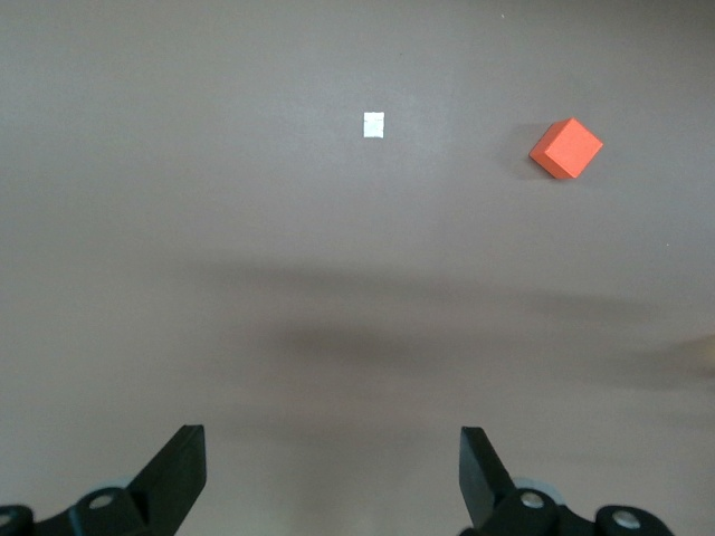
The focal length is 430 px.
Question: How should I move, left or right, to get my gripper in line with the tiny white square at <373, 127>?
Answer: right

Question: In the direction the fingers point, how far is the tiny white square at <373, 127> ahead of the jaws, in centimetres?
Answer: 38.1 centimetres

